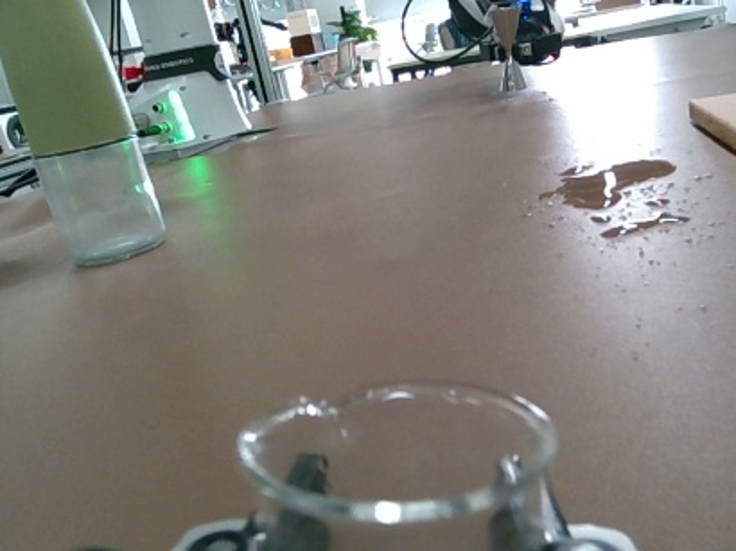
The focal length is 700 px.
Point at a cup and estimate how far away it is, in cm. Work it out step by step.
Pixel: (406, 526)
Opposite edges: (257, 524), (552, 524)
Size in the image = 552 − 257 = 295 px
Actual size ≈ 5.4 cm
Depth = focal length × actual size / size in the image = 700 × 5.4 / 295 = 12.8 cm
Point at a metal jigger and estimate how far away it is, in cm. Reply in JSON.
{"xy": [505, 18], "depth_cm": 94.5}
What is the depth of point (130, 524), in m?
0.204
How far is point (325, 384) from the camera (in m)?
0.267
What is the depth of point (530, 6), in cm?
94.2
